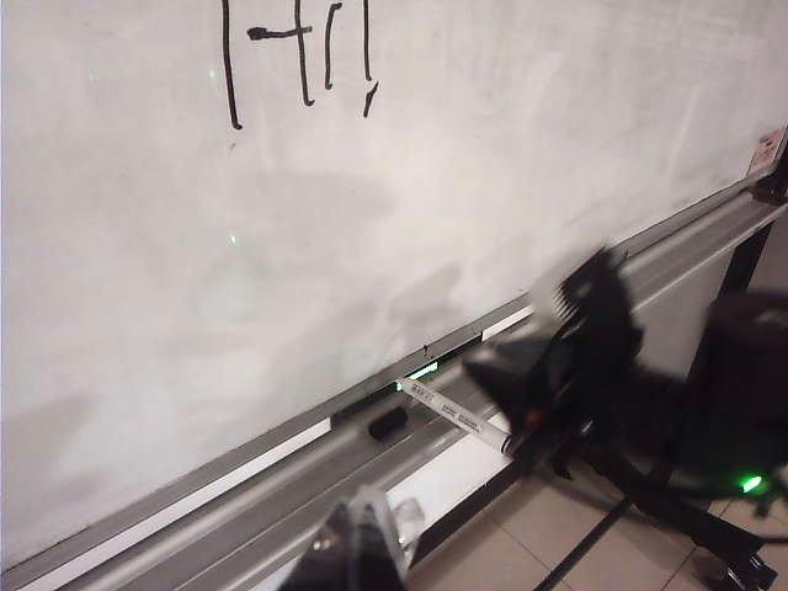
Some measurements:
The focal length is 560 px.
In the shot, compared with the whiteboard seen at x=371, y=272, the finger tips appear lower.
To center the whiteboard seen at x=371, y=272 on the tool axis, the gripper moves 1.8 cm to the left and 10.3 cm down.
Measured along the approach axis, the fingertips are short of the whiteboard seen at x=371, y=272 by 30.0 cm.
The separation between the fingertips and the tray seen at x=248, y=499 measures 34.9 cm.
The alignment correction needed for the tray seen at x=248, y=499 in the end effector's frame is 10.7 cm to the left and 24.8 cm down.
